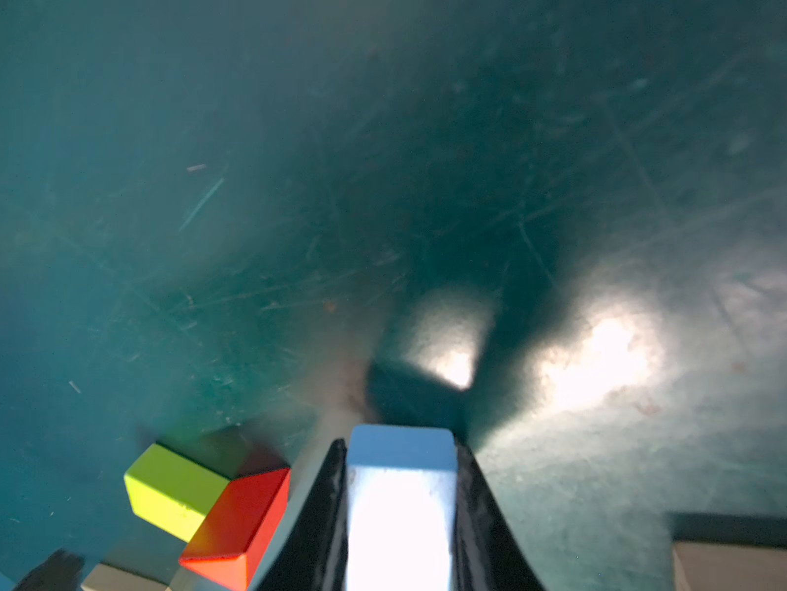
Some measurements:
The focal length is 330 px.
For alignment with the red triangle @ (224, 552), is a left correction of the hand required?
Yes

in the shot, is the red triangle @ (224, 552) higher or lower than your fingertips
Lower

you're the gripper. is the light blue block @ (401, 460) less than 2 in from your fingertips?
Yes

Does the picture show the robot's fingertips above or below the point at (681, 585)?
Above

